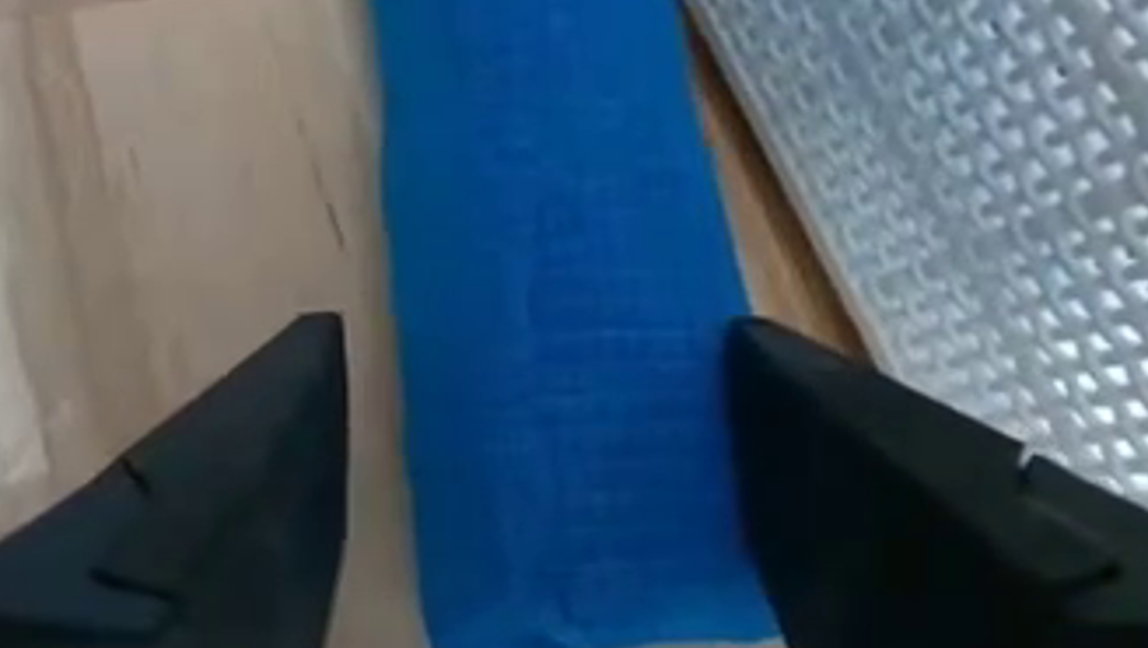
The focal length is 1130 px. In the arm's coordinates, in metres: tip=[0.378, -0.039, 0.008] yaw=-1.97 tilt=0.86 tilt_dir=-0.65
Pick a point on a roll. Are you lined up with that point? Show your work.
Roll: pixel (537, 162)
Going straight down, the gripper lands at: (545, 360)
Error right in the picture ≈ -0.002 m
Error up in the picture ≈ 0.019 m
Picture right, in the arm's axes = (cos(yaw), sin(yaw)) = (cos(-1.97), sin(-1.97)) = (-0.389, -0.921)
Picture up, in the arm's axes = (-sin(yaw), cos(yaw)) = (0.921, -0.389)
Move = error right · picture right + error up · picture up = -0.002 · (-0.389, -0.921) + 0.019 · (0.921, -0.389) = (0.018, -0.006) m
Goal = tip + move = (0.378, -0.039) + (0.018, -0.006) = (0.396, -0.045) m
Distance to move = √(0.018² + (-0.006)²) = 0.019 m
Lined up (within 0.02 m)? 0.019 < 0.02, so yes
